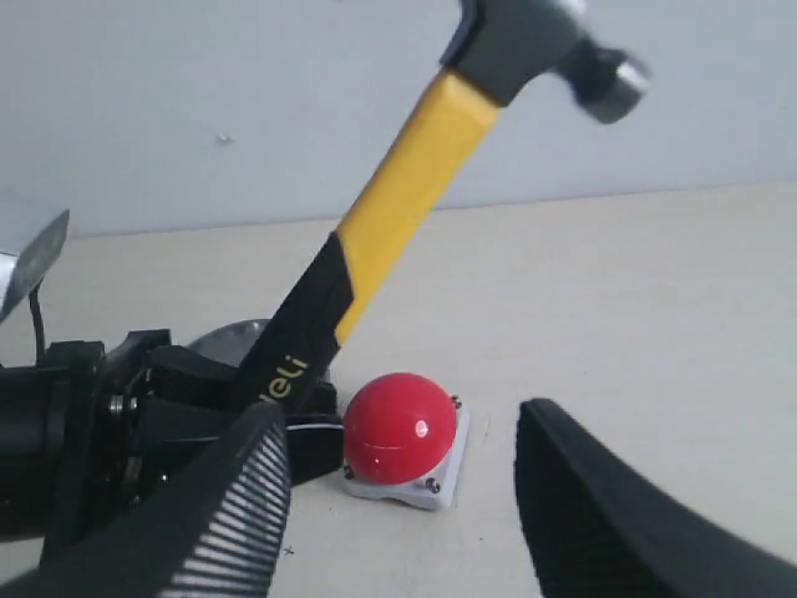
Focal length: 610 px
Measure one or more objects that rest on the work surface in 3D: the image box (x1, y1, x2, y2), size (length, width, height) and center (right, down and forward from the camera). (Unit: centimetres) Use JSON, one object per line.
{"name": "red button", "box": [344, 373, 456, 485], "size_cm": [7.9, 7.3, 7.2], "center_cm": [0.5, 11.0, 48.6]}

